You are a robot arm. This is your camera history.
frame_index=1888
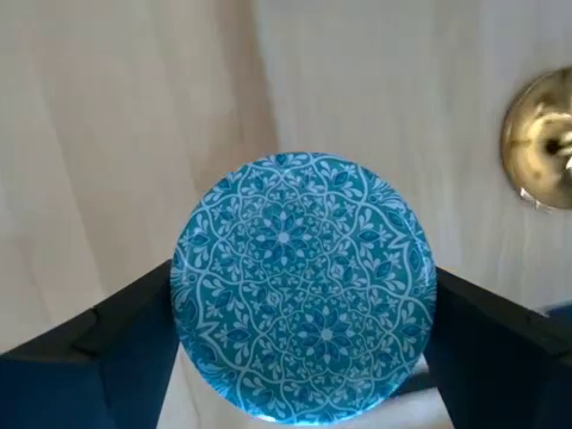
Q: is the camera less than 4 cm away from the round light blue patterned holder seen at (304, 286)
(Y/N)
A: N
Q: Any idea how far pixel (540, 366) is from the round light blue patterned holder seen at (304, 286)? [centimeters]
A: 4.3 cm
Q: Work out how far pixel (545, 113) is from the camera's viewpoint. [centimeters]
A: 17.6 cm
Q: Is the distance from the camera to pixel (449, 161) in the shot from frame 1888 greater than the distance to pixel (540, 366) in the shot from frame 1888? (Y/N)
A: Y
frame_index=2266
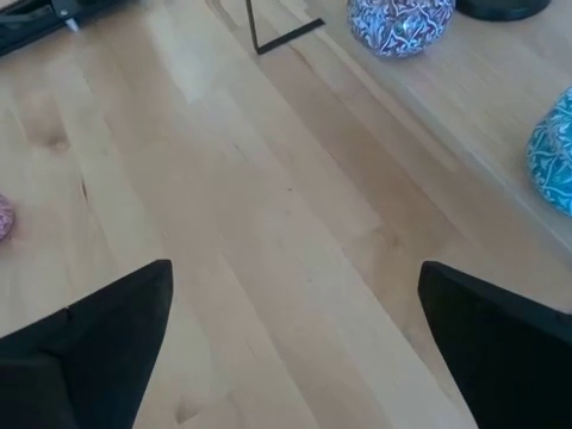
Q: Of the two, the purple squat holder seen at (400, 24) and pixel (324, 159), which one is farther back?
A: pixel (324, 159)
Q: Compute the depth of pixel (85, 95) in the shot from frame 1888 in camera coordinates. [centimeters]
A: 28.4 cm
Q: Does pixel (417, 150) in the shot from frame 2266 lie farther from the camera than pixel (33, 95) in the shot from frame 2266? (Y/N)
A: N
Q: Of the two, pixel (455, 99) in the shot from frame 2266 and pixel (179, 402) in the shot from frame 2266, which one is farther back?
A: pixel (179, 402) in the shot from frame 2266
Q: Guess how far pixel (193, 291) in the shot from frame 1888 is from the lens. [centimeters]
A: 8.4 cm
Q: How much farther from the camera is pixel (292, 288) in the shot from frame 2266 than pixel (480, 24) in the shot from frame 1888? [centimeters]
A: 16.5 cm
